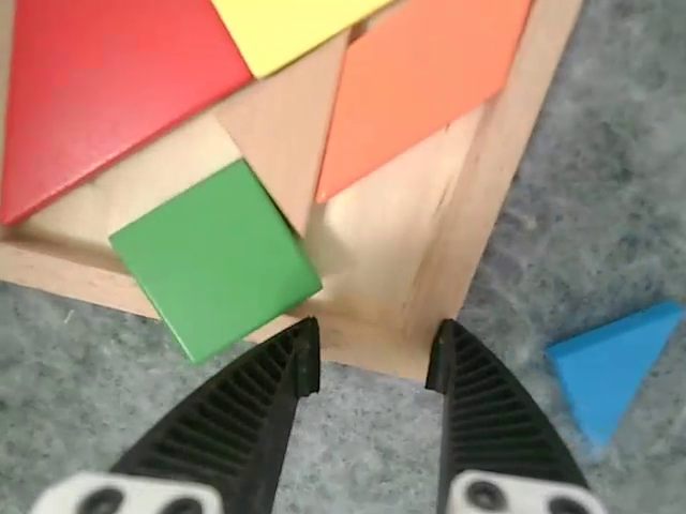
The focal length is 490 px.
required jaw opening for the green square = 4 centimeters
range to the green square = 11 centimeters
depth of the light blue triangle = 13 centimeters
